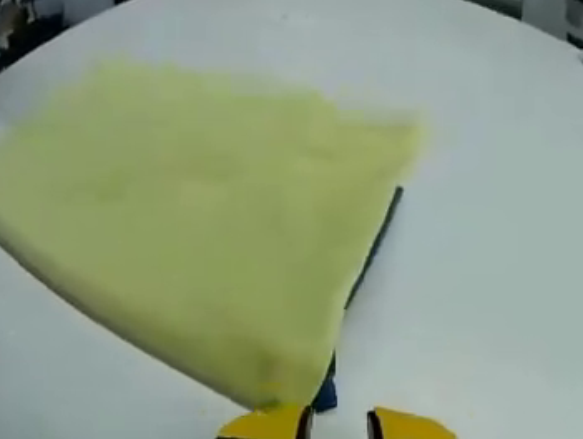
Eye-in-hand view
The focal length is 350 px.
How far back from the lens is the surface at [323, 93]? I need it in centimetres. Just the number. 29.4
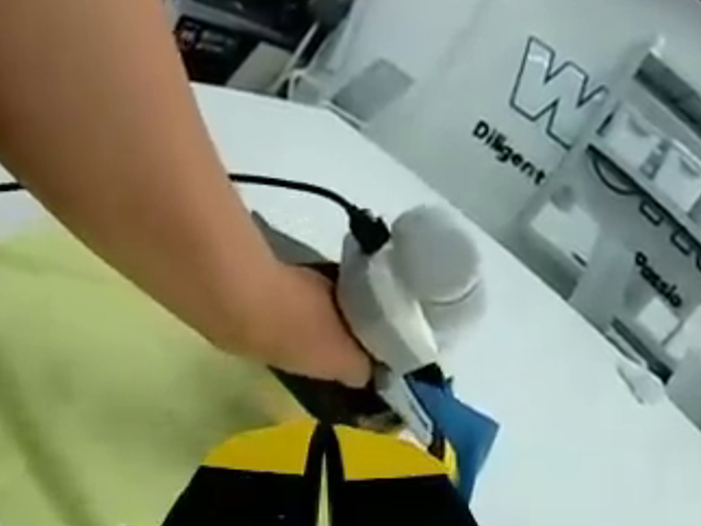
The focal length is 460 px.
How far back from the lens is the surface at [77, 377]? I need it in centimetres. Just the number. 22.7
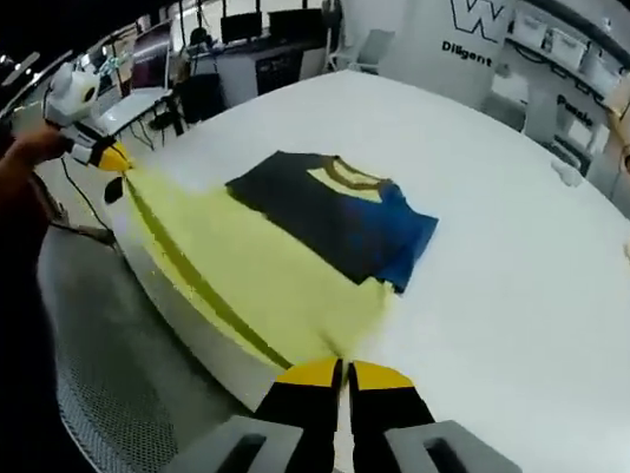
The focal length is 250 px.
How far back from the lens is the surface at [181, 348]? I need it in centimetres. Just the number. 26.2
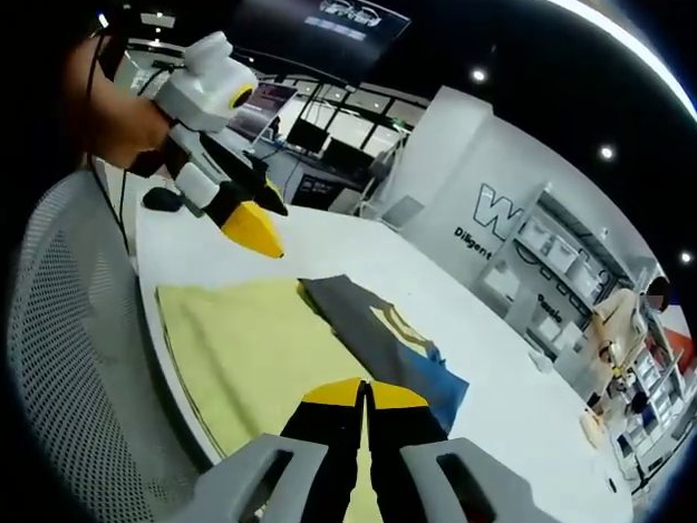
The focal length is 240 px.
How far back from the lens is the surface at [405, 163]? I need it in centimetres. Just the number. 257.0
